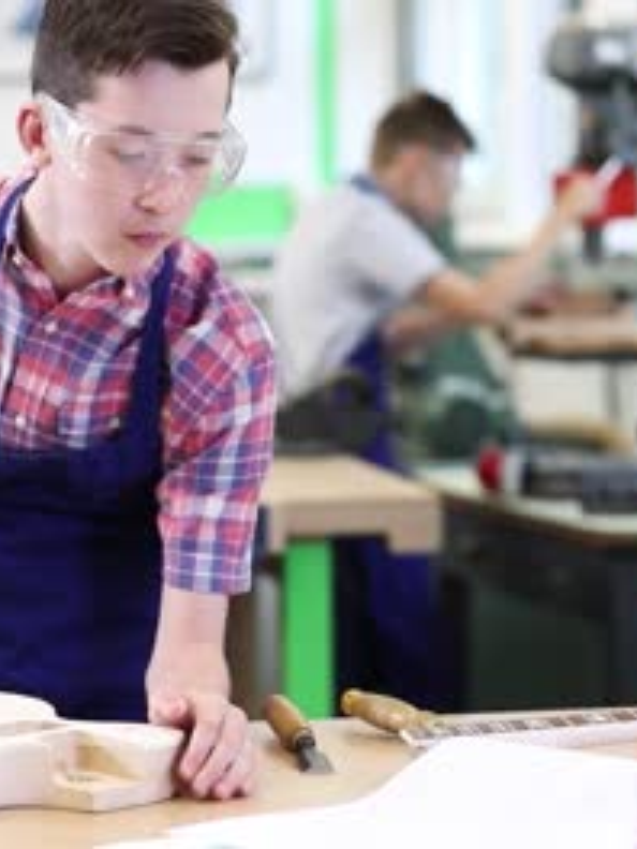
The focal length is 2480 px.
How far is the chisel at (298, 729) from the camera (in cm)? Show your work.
Opposite edges: (270, 694), (320, 774)
Real size across the view ≈ 7.7 cm
Size in pixels = √((320 - 270)² + (774 - 694)²) = 94 px
Depth = focal length × real size / size in pixels = 2480 × 7.7 / 94 = 203.1 cm
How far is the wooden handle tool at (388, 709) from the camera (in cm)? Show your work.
Opposite edges: (342, 693), (427, 727)
Real size across the view ≈ 7.7 cm
Size in pixels = √((427 - 342)² + (727 - 693)²) = 92 px
Depth = focal length × real size / size in pixels = 2480 × 7.7 / 92 = 207.6 cm
